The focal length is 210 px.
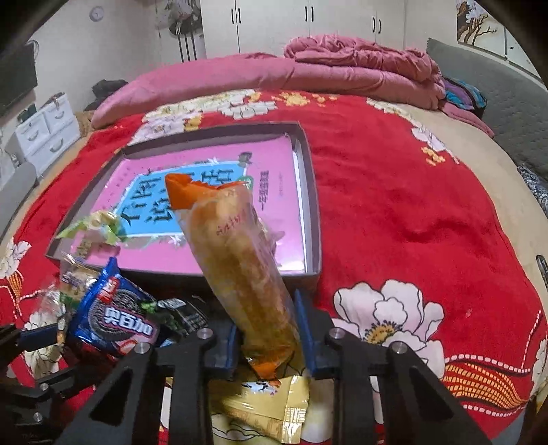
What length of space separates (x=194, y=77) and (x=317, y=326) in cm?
70.2

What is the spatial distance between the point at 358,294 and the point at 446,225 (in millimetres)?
145

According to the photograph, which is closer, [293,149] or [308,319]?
[308,319]

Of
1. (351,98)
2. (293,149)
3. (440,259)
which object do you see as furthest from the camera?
(351,98)

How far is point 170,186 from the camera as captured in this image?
6.8 centimetres

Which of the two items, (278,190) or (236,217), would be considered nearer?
(236,217)

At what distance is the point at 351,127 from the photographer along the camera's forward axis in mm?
283

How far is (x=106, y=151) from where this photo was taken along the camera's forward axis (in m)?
0.33

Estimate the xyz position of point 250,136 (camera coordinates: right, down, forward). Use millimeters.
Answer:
(-29, -145, 271)

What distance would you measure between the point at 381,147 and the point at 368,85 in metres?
0.47

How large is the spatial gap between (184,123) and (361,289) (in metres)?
0.38

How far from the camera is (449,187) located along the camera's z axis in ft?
0.66

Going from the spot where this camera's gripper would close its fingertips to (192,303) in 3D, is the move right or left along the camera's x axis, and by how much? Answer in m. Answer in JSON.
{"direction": "left", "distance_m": 0.049}

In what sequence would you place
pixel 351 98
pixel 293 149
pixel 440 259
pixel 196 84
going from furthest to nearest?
pixel 196 84
pixel 351 98
pixel 293 149
pixel 440 259

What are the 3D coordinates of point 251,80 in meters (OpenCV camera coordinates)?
(-0.056, -0.453, 0.470)

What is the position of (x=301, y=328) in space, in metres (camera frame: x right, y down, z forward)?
(0.013, 0.039, 0.086)

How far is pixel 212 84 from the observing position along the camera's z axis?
461 mm

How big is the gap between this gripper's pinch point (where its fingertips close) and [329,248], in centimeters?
6.4

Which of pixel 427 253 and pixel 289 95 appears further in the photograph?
pixel 289 95

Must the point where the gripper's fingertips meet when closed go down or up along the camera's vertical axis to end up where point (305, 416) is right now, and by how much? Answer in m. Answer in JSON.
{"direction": "down", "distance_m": 0.054}

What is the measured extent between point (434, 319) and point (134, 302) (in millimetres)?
206

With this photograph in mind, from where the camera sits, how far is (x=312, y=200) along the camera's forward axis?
16.7 centimetres

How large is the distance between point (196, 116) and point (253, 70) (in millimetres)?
319

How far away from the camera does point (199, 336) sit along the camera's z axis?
75 mm

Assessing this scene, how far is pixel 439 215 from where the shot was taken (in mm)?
177

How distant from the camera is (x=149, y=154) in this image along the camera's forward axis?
282mm

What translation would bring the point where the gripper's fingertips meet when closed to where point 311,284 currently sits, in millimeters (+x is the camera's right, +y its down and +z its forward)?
(24, -7, 2)
